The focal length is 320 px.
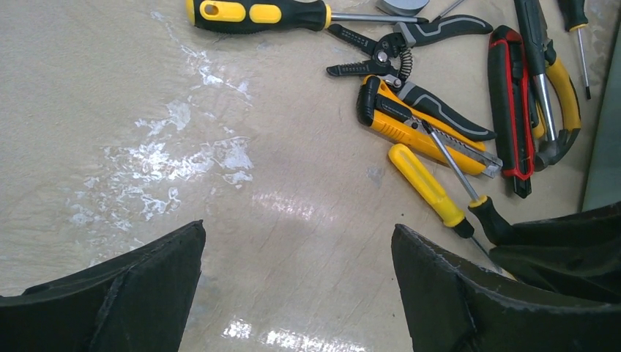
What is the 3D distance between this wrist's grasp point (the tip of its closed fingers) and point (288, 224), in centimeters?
8.5

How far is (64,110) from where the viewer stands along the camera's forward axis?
7.80 inches

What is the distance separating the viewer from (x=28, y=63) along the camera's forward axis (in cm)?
19.5

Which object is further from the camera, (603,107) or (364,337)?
(603,107)

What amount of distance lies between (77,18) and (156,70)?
5.7cm

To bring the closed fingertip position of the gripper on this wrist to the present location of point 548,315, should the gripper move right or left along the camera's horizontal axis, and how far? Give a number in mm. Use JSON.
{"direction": "right", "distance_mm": 46}

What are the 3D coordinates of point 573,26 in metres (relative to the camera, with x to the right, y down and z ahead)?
(0.271, -0.160, 0.327)

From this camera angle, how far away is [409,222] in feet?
0.852

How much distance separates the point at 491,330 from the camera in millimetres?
67

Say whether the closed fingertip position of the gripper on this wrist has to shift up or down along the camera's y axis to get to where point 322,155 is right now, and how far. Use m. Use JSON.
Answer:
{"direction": "up", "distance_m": 0.043}

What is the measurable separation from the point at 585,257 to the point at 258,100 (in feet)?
0.748

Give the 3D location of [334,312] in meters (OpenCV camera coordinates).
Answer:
(0.014, 0.100, 0.235)

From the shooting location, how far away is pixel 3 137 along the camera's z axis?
188 millimetres

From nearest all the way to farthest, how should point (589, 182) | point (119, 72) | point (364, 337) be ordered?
point (119, 72) → point (364, 337) → point (589, 182)

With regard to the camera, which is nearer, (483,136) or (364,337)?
(364,337)

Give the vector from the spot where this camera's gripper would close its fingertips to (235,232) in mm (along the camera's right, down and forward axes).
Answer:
(-48, 13, 73)

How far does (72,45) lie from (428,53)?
27.3 cm

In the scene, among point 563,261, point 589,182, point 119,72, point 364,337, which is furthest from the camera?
point 589,182

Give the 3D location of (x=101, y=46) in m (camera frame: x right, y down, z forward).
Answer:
(-0.143, -0.088, 0.208)

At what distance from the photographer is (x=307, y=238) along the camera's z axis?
0.771 feet

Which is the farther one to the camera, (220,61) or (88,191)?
(220,61)

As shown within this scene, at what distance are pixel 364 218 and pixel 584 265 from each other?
0.444 feet

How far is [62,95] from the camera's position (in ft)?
0.652

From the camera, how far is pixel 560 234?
7.78 inches

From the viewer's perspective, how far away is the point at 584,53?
34.0cm

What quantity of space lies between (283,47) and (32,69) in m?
0.163

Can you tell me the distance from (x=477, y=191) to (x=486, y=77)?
4.37 inches
